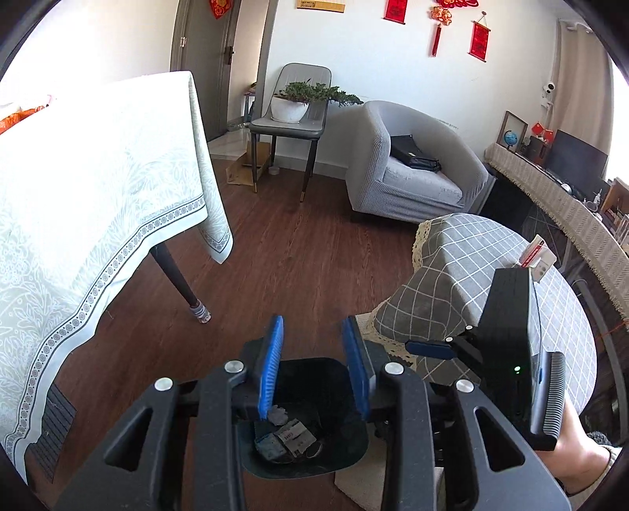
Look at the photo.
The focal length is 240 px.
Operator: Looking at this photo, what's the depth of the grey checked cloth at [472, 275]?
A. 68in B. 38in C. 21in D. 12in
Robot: D
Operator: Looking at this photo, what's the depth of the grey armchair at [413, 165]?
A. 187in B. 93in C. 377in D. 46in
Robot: D
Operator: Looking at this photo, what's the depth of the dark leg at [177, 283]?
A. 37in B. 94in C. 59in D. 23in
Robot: D
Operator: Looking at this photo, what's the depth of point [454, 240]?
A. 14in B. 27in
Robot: A
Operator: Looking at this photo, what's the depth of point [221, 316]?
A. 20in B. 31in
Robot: B
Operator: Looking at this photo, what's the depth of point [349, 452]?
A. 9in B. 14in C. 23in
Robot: B
